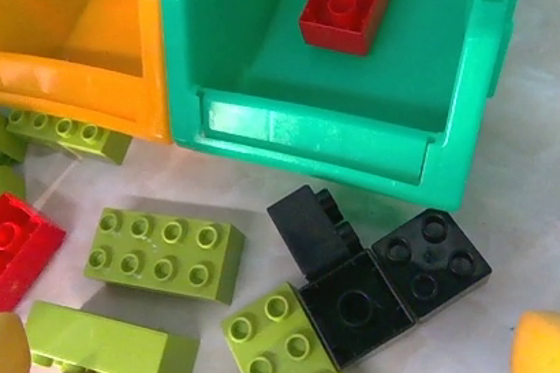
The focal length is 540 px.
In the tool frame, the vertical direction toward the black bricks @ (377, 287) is down.
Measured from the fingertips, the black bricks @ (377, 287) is 111 mm away.
